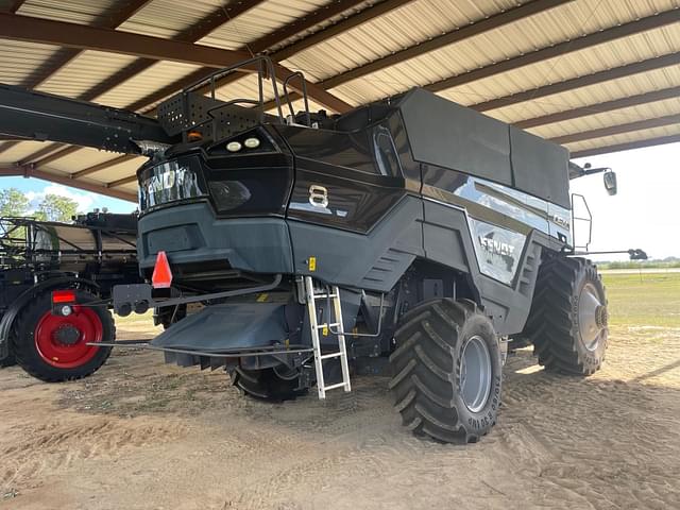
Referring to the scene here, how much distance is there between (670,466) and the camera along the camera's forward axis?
140 inches

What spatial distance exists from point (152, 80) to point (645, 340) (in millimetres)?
11149

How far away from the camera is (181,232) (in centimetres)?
403

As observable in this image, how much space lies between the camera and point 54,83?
11859 millimetres

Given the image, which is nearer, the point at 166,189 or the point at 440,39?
the point at 166,189

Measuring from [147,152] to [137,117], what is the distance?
1.50ft

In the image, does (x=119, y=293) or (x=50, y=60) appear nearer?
(x=119, y=293)

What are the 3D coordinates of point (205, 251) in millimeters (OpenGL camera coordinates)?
(-955, 26, -3861)

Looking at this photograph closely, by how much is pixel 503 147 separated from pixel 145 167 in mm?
3365

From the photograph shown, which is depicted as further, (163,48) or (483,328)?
(163,48)

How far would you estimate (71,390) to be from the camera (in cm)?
685

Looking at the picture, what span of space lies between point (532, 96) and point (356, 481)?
10.7 metres

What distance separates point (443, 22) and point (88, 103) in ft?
20.9

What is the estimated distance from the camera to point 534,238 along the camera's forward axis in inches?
229

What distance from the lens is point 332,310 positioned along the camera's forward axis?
3.90 m

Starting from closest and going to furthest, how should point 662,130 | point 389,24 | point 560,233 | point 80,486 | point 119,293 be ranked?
1. point 80,486
2. point 119,293
3. point 560,233
4. point 389,24
5. point 662,130

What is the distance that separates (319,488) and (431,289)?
2123mm

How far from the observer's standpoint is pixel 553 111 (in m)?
12.9

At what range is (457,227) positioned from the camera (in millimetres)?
4574

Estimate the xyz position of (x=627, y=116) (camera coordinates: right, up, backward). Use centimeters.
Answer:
(671, 324, -1270)

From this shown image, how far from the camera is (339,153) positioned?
12.7ft

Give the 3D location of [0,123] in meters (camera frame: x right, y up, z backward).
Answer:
(-3.26, 1.26, -5.22)

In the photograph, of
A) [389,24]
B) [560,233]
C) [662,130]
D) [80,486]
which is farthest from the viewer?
[662,130]
